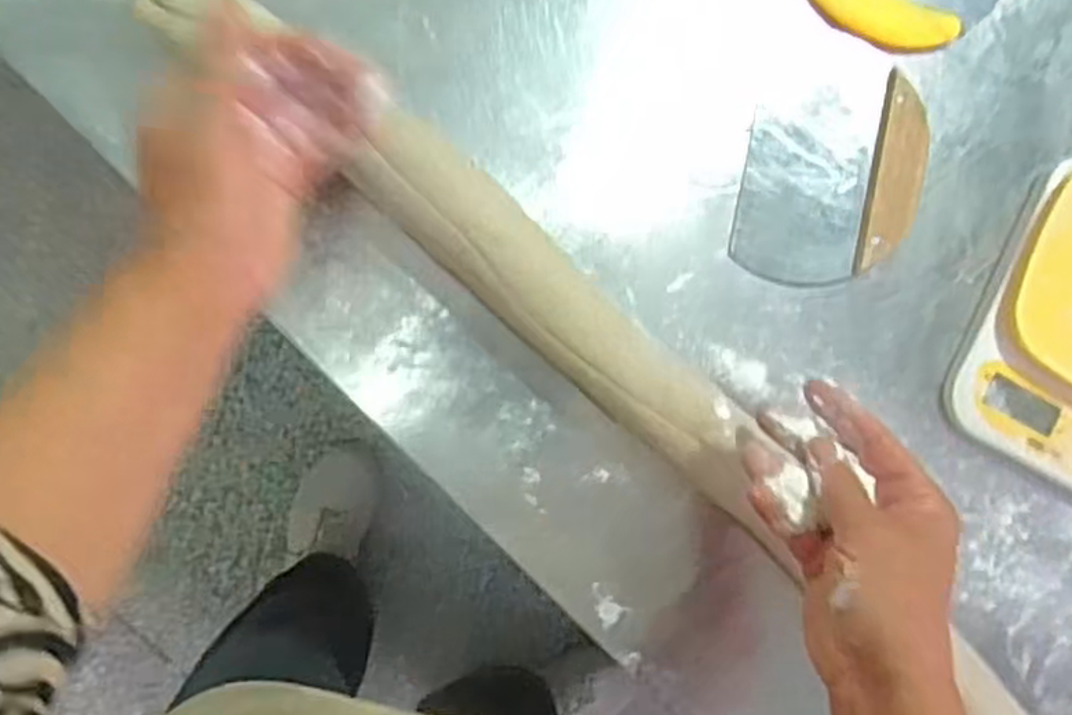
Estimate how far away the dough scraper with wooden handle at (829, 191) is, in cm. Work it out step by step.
Opposite edges: (831, 91), (831, 286)
Real span ≈ 12.2 cm
Span in the image = 286 - 91 = 195 px
Focal length ≈ 910 px
Depth = focal length * real span / span in the image = 910 * 12.2 / 195 = 56.9 cm
